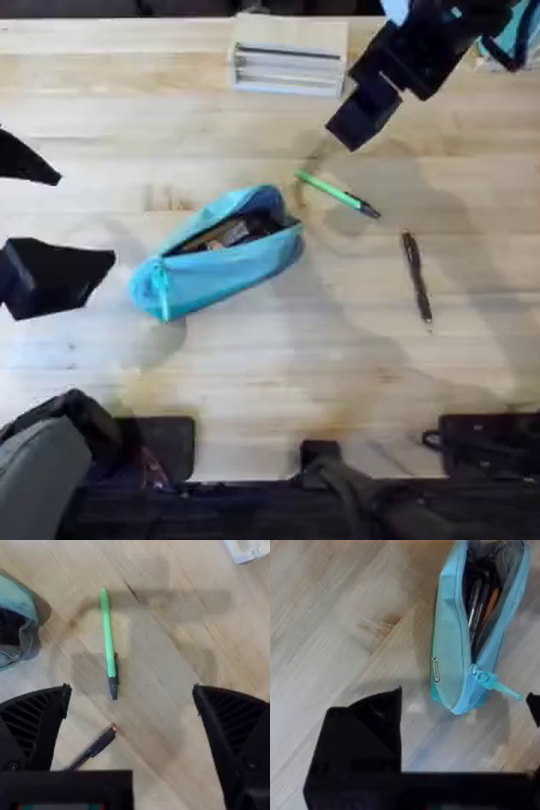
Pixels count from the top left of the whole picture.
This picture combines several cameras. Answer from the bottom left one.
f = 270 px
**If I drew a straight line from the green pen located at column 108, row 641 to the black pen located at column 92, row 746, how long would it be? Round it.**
6 inches

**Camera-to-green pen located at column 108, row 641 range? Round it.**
14 inches

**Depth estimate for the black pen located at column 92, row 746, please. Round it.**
15 inches

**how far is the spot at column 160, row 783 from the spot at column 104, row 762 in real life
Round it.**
4 inches

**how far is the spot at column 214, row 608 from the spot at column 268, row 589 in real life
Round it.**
3 inches

